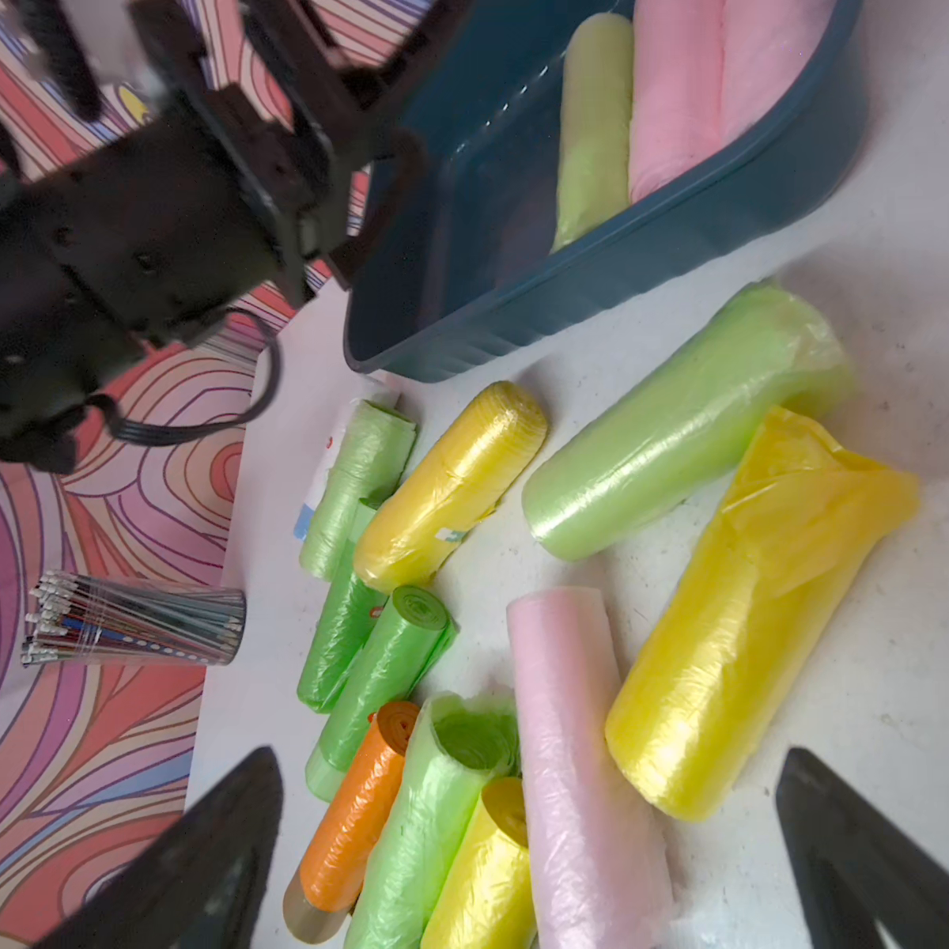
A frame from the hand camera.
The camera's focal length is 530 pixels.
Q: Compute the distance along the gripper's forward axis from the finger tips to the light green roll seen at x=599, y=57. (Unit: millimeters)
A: 309 mm
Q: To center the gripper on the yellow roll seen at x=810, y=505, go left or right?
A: right
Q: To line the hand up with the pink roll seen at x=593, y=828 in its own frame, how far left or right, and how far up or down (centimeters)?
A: right by 2.5 cm and down by 12.7 cm
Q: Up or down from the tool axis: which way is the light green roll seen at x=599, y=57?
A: up
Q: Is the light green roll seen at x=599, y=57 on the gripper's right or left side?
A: right
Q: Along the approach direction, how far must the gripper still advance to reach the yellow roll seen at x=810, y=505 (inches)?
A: 3.6 in
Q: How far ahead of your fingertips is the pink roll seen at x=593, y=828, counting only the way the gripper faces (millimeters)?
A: 70 mm
